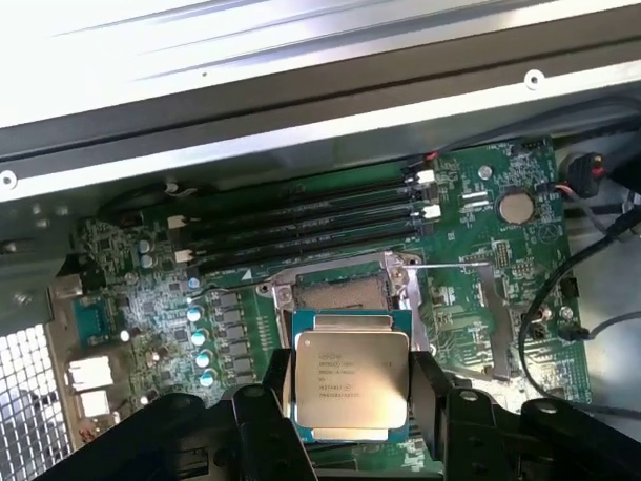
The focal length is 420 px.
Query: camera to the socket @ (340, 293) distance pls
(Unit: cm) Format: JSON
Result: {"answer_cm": 25.6}
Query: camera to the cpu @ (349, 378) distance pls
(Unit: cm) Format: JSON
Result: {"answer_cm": 14.0}
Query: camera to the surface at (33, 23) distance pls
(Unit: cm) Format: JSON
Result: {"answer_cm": 27.7}
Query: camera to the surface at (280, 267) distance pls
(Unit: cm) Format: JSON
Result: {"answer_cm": 25.7}
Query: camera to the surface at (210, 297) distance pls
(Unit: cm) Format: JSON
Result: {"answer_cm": 25.9}
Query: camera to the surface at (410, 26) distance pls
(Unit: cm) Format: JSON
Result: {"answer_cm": 27.1}
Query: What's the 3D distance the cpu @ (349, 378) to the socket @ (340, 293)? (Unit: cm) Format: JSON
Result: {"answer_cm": 11.8}
